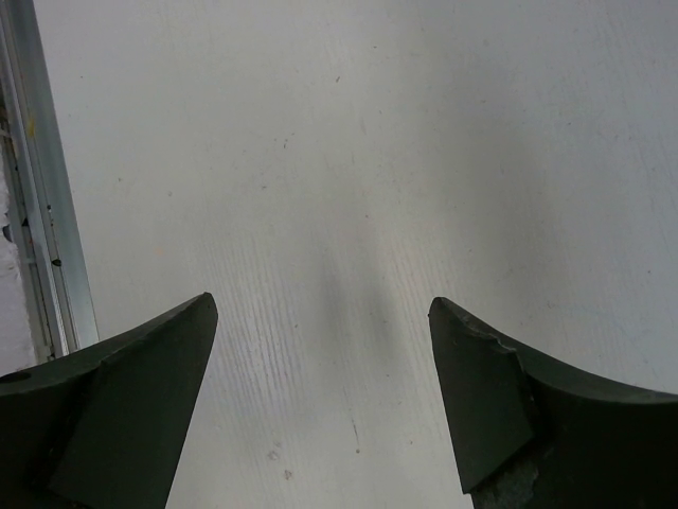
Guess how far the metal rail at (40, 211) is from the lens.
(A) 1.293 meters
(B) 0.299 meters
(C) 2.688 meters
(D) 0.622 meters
B
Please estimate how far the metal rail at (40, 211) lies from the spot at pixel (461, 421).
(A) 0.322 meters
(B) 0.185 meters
A
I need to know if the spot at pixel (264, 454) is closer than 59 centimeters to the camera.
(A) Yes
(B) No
A
